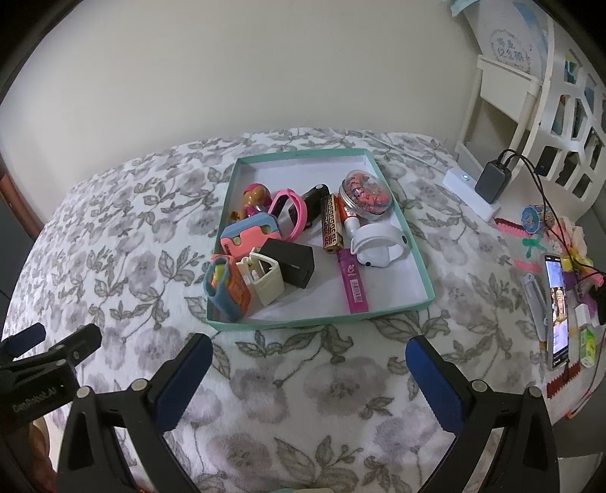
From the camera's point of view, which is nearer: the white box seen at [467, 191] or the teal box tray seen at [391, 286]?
The teal box tray sits closer.
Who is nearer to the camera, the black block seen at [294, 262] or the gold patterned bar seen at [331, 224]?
The black block, I think.
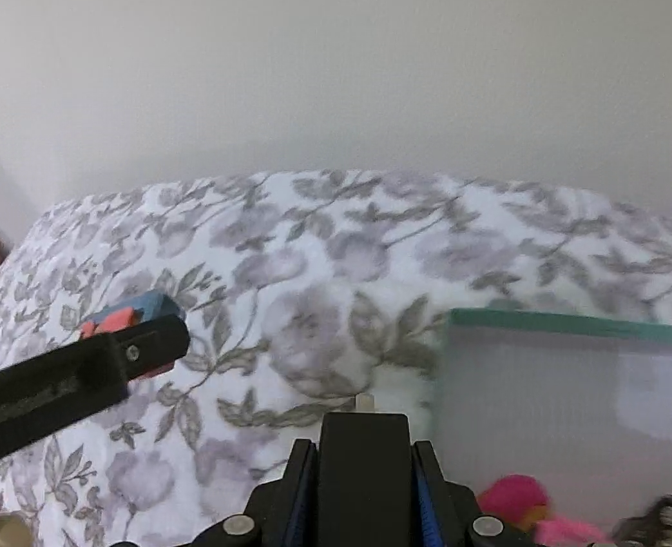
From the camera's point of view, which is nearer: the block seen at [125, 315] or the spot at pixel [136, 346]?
The spot at pixel [136, 346] sits closer.
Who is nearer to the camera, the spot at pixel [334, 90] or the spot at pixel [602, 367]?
The spot at pixel [602, 367], I think.
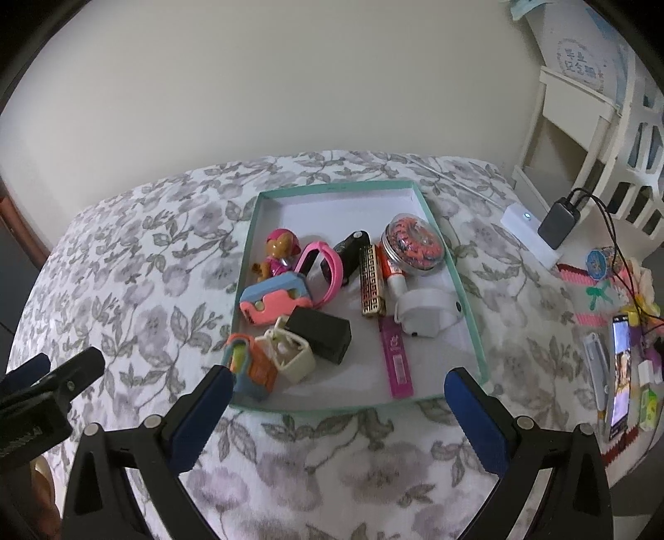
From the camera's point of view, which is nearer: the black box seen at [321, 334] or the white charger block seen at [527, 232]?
The black box sits closer.
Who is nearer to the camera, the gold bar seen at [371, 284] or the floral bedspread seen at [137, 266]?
The gold bar, I think.
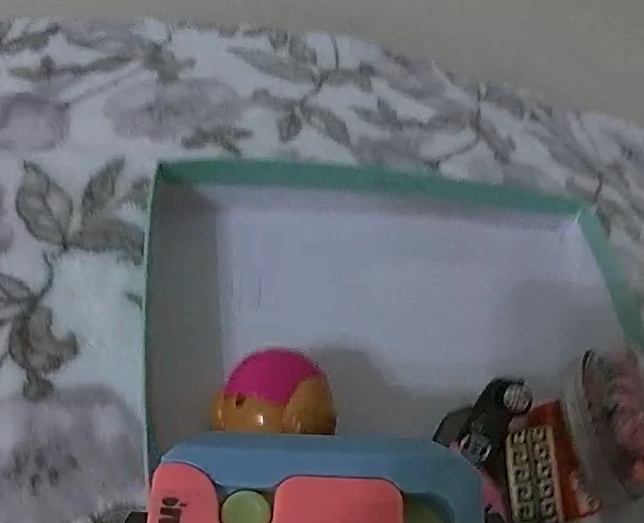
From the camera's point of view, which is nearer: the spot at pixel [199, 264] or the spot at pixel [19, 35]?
The spot at pixel [199, 264] sits closer.
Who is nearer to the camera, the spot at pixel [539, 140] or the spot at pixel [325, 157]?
The spot at pixel [325, 157], I think.
